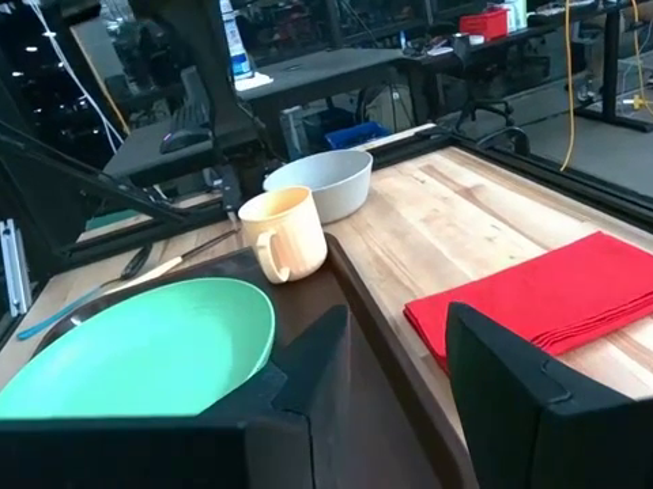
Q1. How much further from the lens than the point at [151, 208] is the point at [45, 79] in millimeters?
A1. 2741 mm.

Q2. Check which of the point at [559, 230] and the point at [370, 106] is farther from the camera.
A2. The point at [370, 106].

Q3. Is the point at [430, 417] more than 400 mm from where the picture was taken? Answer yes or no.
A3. No.

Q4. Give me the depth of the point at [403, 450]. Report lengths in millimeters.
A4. 291 mm.

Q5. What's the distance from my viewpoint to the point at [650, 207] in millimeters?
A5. 436 mm.

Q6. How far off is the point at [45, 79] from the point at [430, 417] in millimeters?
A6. 4129 mm.

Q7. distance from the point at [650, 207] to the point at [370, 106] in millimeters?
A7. 3180 mm.

